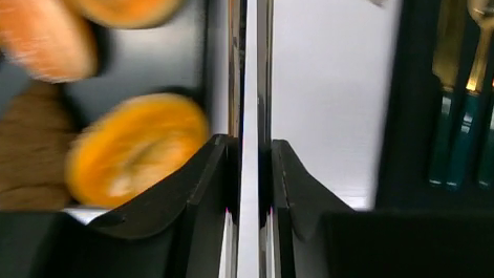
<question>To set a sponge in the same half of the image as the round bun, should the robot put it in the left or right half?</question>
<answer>left</answer>
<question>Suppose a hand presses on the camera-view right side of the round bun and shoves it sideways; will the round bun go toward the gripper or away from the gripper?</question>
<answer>away from the gripper</answer>
